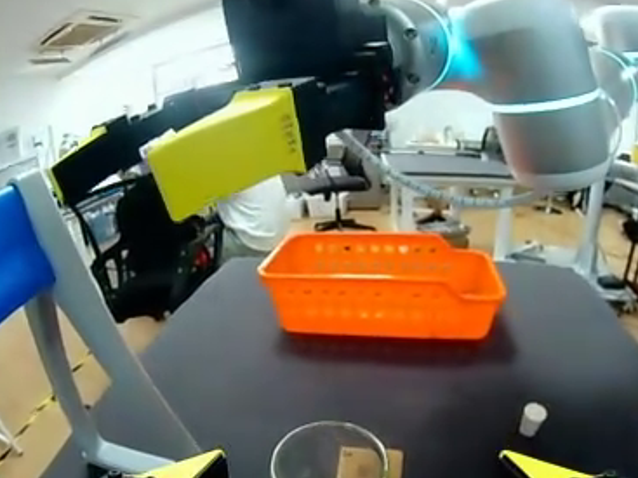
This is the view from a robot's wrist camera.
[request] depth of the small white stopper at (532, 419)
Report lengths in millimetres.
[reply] 250 millimetres
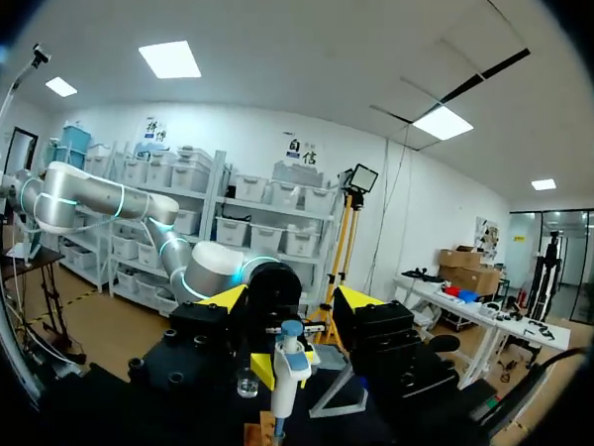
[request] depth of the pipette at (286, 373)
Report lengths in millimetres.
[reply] 137 millimetres
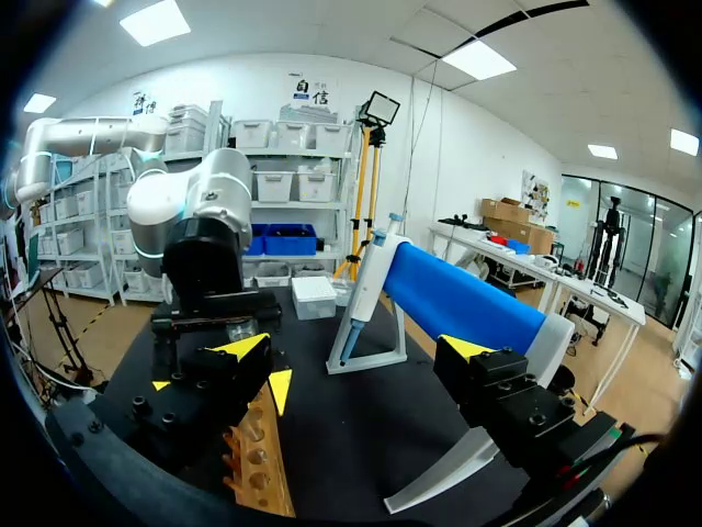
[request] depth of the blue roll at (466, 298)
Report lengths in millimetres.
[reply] 175 millimetres
